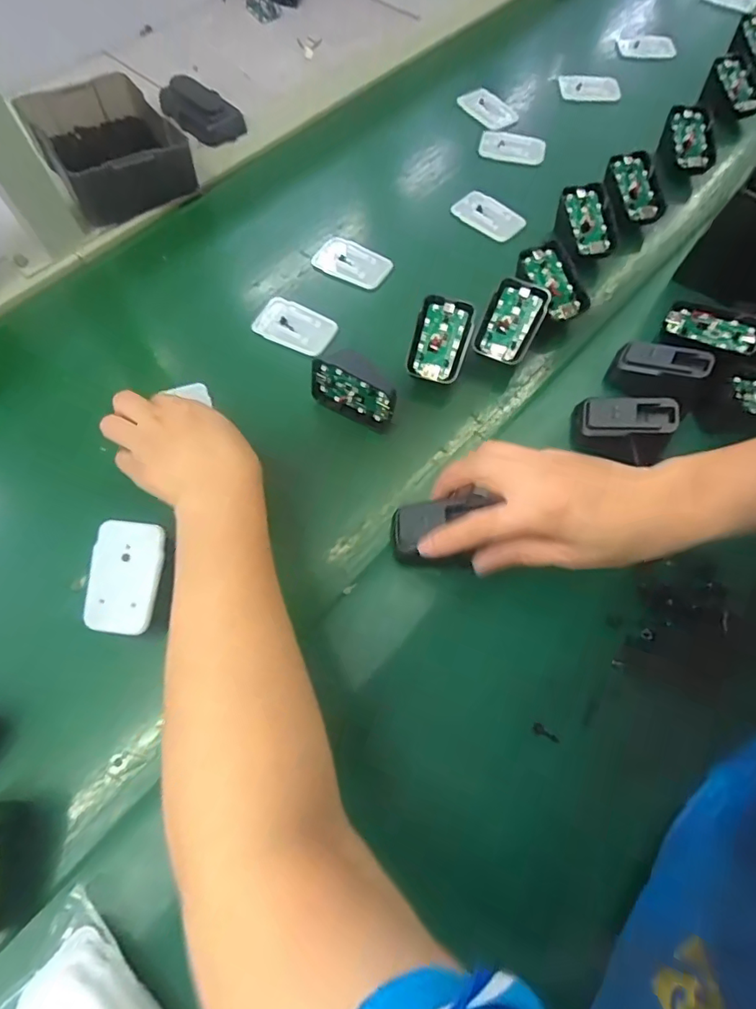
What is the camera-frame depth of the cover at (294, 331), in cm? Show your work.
Edges: (260, 311), (330, 343)
True size across the view: about 6.7 cm
Size in the image = sqrt((330 - 260)^2 + (343 - 311)^2) = 77 px
Focal length: about 490 px
Distance from the camera = focal length * true size / size in the image = 490 * 6.7 / 77 = 42.6 cm
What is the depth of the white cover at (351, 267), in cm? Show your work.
Edges: (319, 248), (386, 279)
True size across the view: about 6.9 cm
Size in the image = sqrt((386 - 319)^2 + (279 - 248)^2) = 74 px
Distance from the camera = focal length * true size / size in the image = 490 * 6.9 / 74 = 45.7 cm
